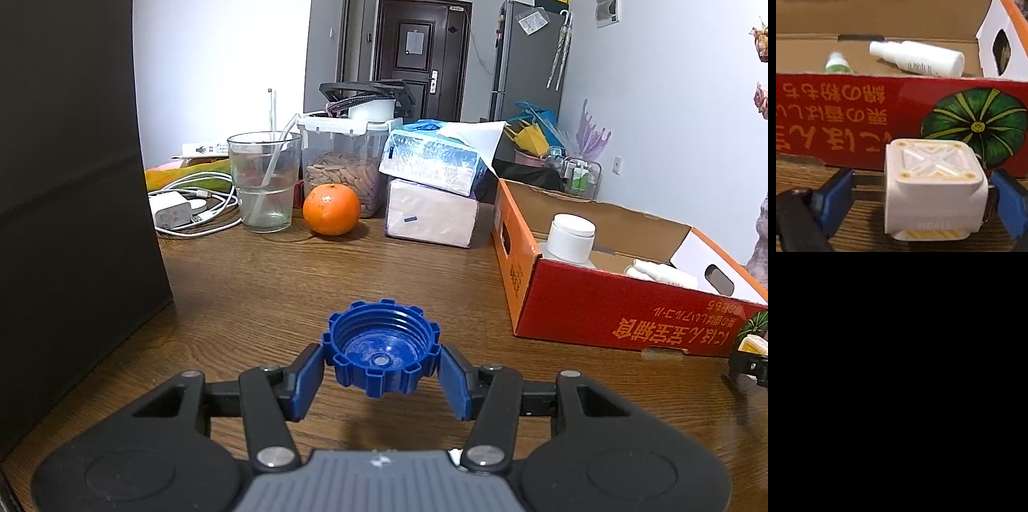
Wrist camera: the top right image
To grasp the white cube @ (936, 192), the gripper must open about 1.4 inches.
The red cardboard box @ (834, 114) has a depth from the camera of 6.9 inches.
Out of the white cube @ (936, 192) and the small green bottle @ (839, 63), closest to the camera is the white cube.
